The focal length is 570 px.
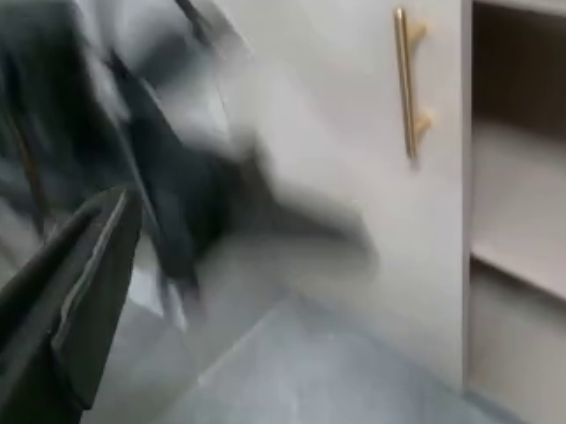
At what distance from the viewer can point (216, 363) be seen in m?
1.099

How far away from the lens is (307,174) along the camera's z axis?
0.786 m

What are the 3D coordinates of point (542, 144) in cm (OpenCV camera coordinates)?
(33.9, -8.8, 73.1)

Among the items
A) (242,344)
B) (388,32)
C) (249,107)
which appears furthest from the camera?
(242,344)

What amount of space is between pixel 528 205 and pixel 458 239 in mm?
114

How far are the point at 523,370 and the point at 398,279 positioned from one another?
256 millimetres

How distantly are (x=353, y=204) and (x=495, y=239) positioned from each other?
0.611ft

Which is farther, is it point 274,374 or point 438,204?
point 274,374

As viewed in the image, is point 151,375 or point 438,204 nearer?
point 438,204

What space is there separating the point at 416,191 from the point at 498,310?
389 millimetres

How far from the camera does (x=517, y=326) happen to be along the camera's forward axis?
34.88 inches

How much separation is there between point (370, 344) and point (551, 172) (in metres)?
0.490

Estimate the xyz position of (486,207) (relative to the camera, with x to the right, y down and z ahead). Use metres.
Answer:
(0.250, -0.005, 0.691)

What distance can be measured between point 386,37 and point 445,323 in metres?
0.407

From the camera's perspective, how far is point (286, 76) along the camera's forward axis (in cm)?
68.6

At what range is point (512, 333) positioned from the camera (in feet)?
2.888

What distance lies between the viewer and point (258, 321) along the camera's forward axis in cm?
114.0

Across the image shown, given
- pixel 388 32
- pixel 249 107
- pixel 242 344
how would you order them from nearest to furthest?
1. pixel 388 32
2. pixel 249 107
3. pixel 242 344

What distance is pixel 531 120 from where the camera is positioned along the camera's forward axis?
0.760 m

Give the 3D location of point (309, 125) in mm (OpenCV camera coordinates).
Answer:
(33, -107, 714)

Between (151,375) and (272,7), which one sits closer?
(272,7)

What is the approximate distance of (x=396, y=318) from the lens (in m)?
0.855

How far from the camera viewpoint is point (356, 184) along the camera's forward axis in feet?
2.348
